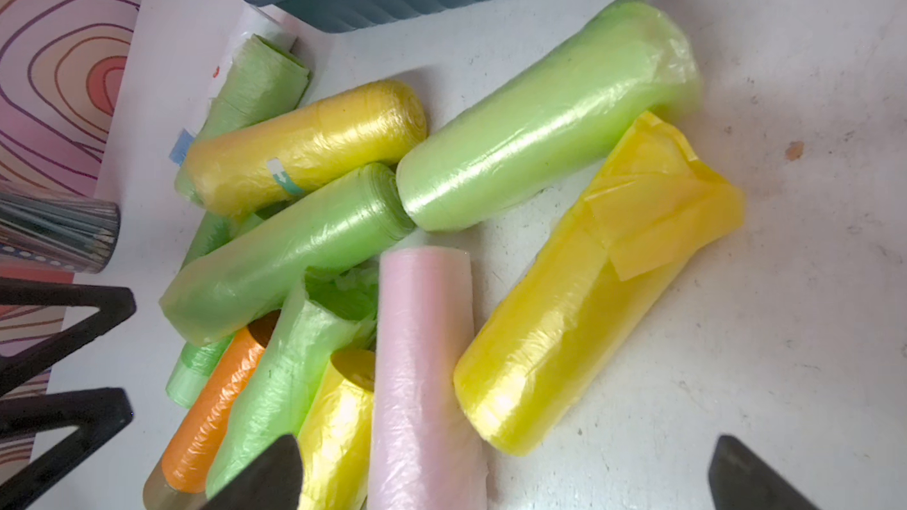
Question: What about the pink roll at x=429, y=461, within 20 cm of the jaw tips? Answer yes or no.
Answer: yes

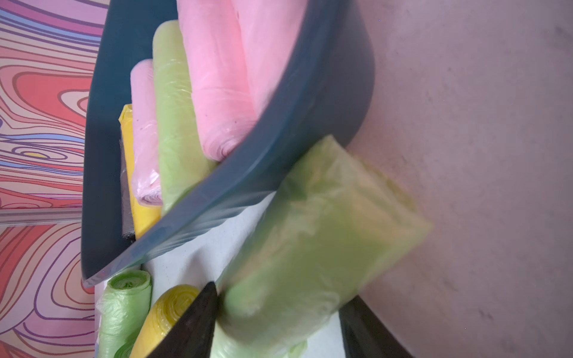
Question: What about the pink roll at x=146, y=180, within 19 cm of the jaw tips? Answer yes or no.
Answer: yes

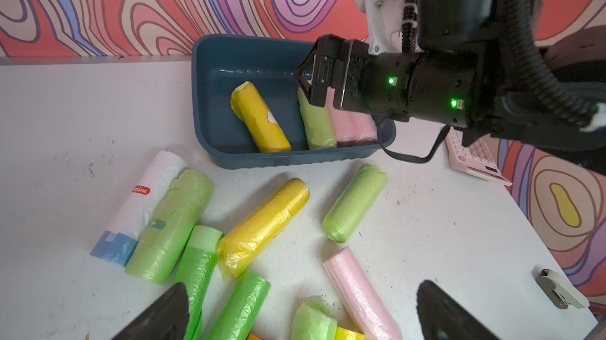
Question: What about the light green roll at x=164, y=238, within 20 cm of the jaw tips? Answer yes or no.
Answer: no

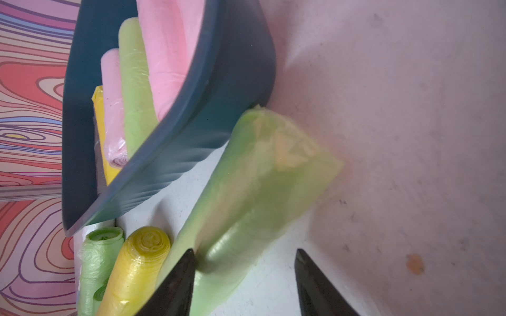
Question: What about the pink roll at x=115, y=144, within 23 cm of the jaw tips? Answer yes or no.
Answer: yes

